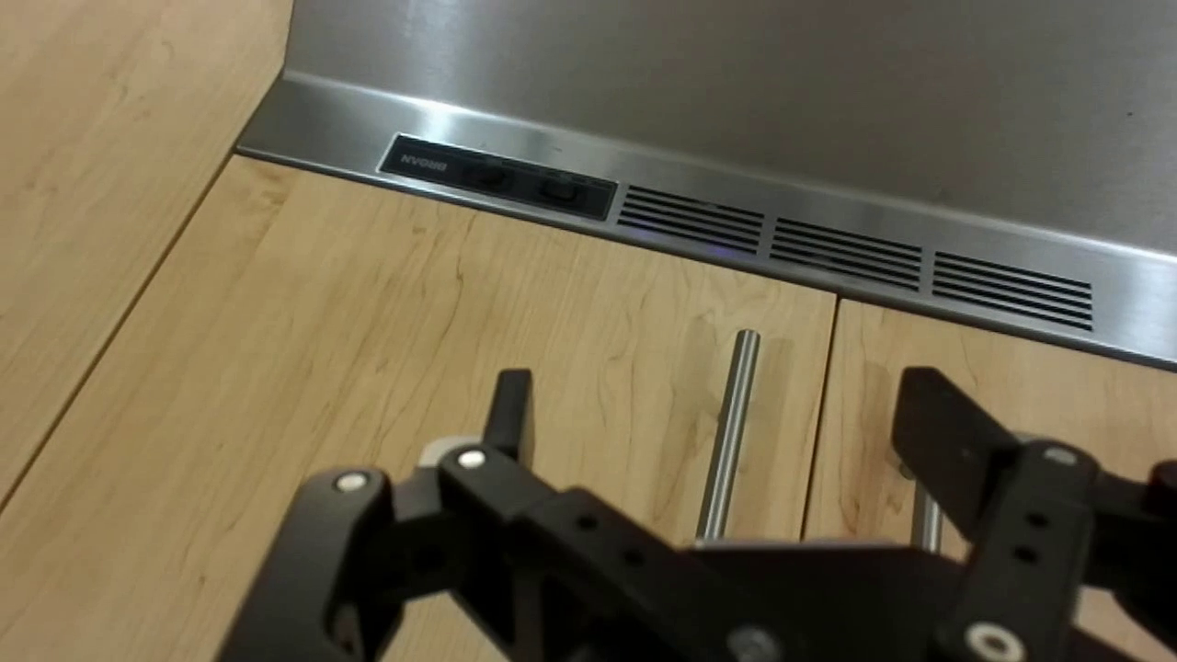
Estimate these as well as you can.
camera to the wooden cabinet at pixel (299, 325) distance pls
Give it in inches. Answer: 14.9 inches
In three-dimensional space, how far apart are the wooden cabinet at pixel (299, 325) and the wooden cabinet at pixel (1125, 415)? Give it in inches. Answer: 17.6 inches
